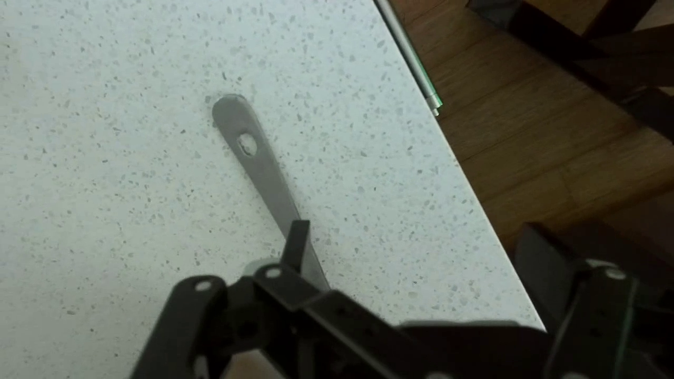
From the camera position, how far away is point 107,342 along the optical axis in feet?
1.006

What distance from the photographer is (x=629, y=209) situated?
1.026 metres

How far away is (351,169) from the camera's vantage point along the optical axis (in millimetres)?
239

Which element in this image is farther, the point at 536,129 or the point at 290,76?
the point at 536,129

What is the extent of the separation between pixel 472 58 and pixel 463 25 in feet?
0.290

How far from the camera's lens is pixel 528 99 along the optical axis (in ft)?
3.423

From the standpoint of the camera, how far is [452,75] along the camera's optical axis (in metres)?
1.050

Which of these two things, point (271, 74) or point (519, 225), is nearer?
point (271, 74)

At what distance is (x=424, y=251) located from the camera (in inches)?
9.68

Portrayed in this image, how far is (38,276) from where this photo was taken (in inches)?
11.77

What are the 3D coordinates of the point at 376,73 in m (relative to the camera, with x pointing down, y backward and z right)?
(-0.067, -0.222, 0.021)

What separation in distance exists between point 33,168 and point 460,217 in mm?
294

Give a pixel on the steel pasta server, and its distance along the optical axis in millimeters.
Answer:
(269, 179), 244 millimeters

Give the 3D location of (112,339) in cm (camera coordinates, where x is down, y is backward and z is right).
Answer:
(11.7, -30.5, -17.9)

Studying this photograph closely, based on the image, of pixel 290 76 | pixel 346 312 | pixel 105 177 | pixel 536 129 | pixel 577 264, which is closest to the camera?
pixel 346 312

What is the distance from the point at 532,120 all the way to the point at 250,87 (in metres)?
1.014

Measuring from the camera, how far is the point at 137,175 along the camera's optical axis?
0.262 m

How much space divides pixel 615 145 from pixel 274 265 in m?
1.212
